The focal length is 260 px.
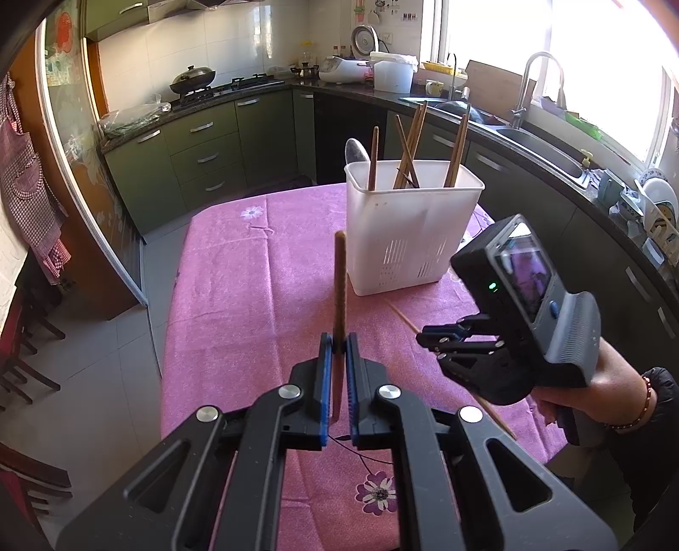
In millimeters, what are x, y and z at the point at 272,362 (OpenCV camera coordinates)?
(-72, 94, 274)

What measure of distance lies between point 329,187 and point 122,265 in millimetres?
1199

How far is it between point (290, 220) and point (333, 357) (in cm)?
35.7

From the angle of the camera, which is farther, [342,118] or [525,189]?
[342,118]

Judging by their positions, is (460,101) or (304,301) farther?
(460,101)

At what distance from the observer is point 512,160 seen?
588 millimetres

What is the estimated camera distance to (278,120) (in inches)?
59.21

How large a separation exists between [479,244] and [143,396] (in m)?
1.31

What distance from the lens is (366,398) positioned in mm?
80

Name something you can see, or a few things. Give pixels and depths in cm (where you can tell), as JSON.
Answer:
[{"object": "white plastic utensil holder", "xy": [408, 229], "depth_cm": 25.5}, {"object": "grey spoon", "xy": [355, 151], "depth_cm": 24.4}, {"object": "dark brown chopstick", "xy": [340, 288]}]

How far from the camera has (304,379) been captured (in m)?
0.09

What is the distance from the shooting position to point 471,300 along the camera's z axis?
33.0 centimetres

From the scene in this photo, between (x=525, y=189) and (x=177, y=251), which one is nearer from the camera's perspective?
(x=525, y=189)

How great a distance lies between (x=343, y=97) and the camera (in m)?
1.07

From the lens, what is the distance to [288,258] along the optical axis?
1.251 feet

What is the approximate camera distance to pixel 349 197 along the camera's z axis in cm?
25.4

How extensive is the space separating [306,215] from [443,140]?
0.64 metres

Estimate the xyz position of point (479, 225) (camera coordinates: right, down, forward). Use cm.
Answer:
(27.5, -10.2, 44.4)
